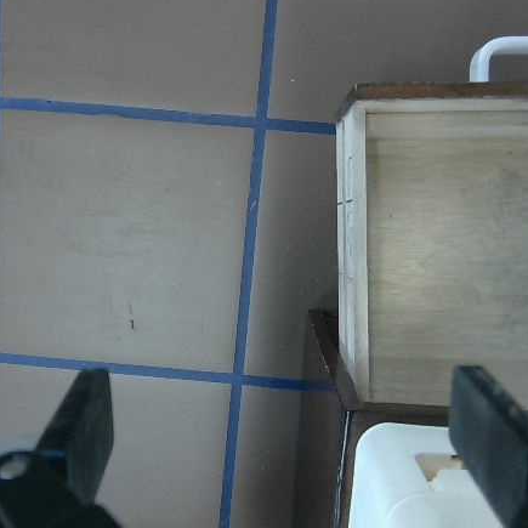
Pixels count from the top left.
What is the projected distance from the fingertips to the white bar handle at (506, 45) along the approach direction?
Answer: 0.222 m.
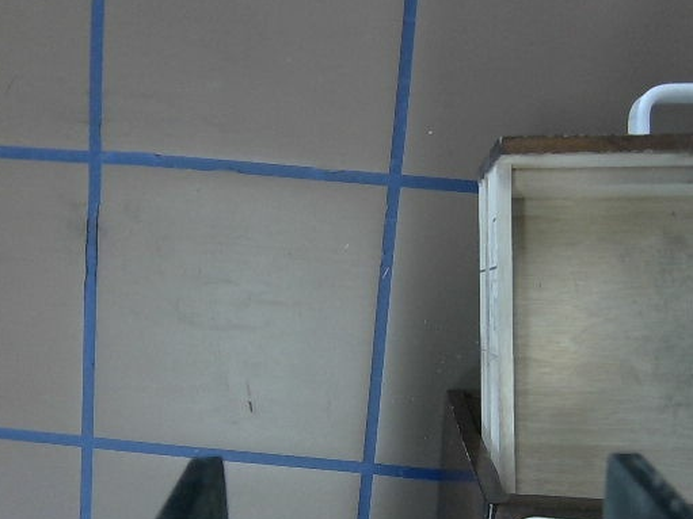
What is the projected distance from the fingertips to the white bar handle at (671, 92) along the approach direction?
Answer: 0.221 m.
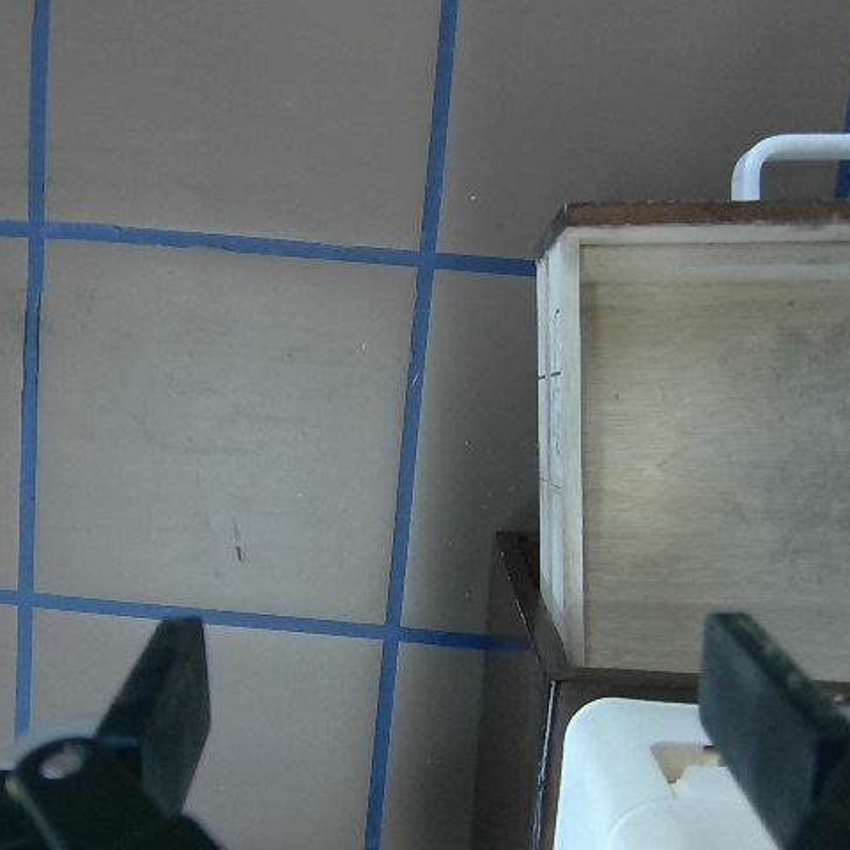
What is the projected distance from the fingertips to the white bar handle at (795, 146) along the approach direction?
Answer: 0.223 m.
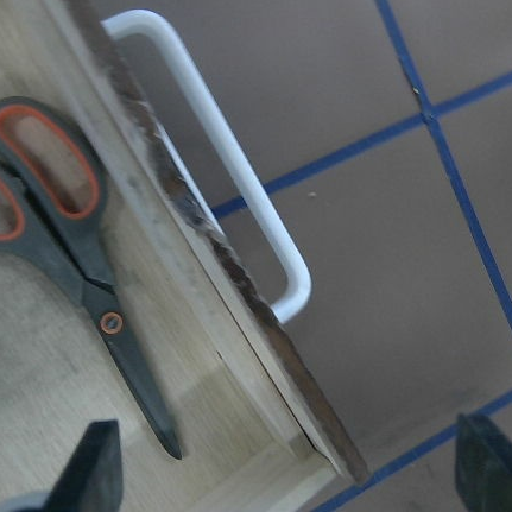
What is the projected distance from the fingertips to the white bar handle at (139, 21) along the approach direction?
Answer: 0.105 m.
